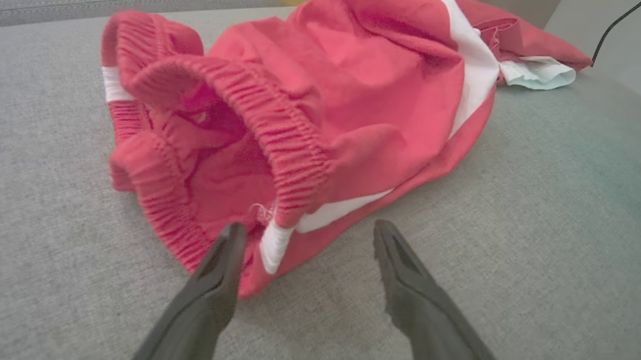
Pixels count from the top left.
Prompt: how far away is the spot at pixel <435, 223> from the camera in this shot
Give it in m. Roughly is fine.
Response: 0.17 m or so.

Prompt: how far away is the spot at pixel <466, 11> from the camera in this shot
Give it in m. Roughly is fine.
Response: 0.36 m or so.

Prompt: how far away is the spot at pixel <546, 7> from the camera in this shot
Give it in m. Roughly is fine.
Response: 0.76 m or so.

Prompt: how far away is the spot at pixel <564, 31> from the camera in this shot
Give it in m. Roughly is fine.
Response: 0.79 m or so.

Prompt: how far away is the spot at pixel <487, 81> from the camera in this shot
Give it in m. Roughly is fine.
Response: 0.21 m or so.

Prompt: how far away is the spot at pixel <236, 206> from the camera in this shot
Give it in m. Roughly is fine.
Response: 0.14 m or so.

